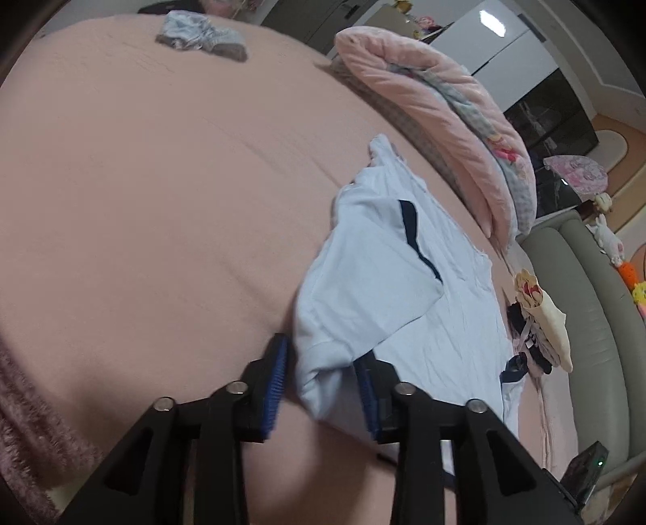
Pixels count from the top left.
depth from camera for the surface at [330, 86]

Its depth is about 0.468 m.

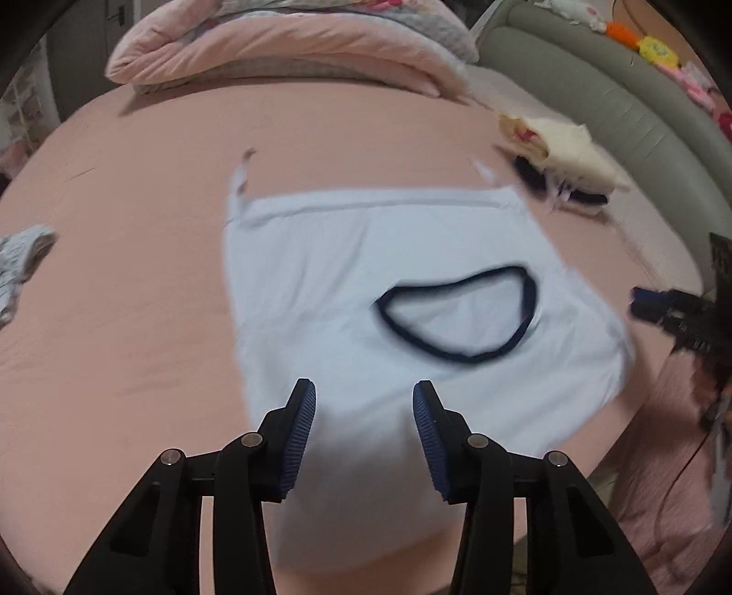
depth from camera for the surface at [583, 286]

Its depth is about 0.294 m.

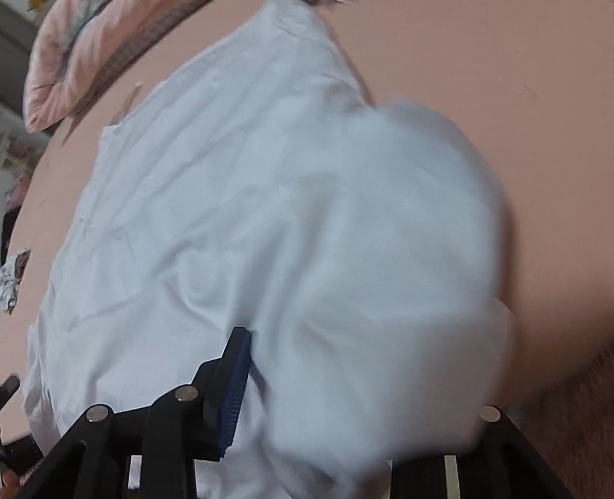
depth from camera for the surface at [331, 220]

Its depth is about 0.134 m.

